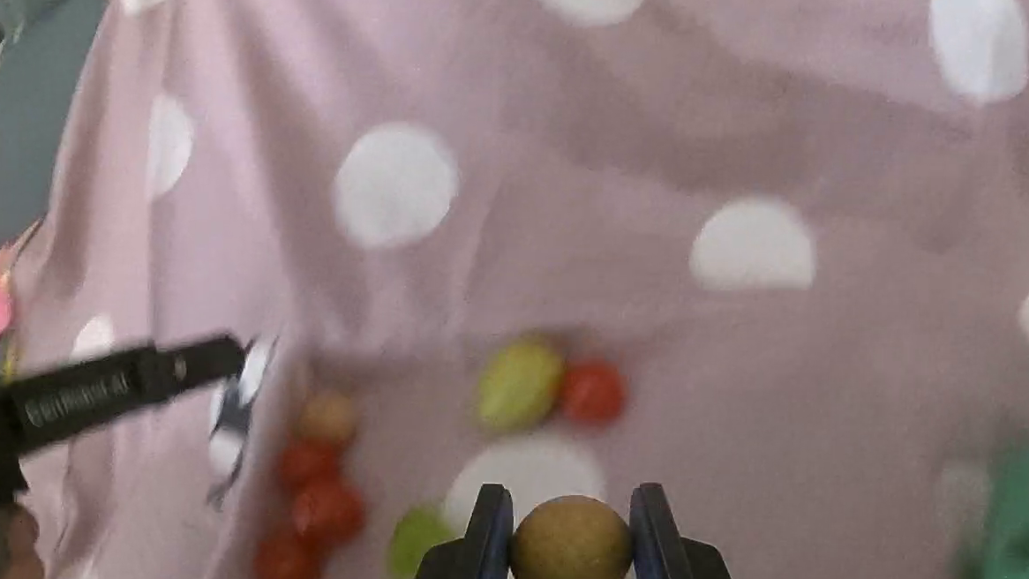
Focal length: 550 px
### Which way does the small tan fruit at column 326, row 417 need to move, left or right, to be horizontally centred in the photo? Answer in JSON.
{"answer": "right"}

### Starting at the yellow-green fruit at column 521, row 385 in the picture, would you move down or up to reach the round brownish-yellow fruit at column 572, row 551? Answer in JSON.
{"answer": "down"}

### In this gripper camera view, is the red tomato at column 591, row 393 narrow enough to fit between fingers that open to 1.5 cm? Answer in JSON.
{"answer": false}

